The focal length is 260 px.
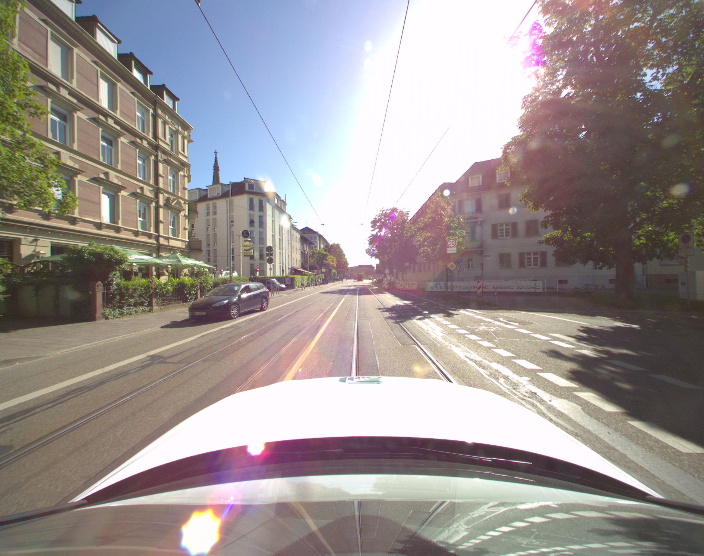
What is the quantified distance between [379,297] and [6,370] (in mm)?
17241

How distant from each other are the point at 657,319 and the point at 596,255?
515 cm

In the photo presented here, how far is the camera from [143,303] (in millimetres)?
12172

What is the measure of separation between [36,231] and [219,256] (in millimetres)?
33159

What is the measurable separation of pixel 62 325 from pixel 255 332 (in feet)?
22.6

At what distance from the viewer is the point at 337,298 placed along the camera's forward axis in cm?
1961

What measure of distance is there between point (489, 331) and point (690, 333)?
16.0 feet

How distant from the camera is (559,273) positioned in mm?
26752

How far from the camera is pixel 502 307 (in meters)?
13.1

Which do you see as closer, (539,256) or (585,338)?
(585,338)

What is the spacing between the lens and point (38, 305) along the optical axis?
9762 millimetres

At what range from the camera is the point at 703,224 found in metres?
11.4

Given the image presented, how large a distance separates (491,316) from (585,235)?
8091mm

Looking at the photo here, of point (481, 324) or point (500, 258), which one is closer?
point (481, 324)

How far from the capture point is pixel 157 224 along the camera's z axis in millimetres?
20501

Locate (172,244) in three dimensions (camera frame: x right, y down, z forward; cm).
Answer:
(-1538, -261, 2190)

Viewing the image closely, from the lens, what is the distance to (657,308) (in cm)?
1082

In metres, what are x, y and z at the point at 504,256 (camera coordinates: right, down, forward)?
(16.27, -2.16, 28.99)

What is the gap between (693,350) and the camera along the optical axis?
5.29 m

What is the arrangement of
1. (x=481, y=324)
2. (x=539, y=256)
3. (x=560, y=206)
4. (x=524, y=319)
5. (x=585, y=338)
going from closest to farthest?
(x=585, y=338) < (x=481, y=324) < (x=524, y=319) < (x=560, y=206) < (x=539, y=256)

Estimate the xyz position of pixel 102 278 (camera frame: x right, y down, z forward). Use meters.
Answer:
(-9.94, 0.09, 10.31)

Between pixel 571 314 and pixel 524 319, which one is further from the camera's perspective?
pixel 571 314

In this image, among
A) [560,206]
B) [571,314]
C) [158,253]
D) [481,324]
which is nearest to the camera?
[481,324]
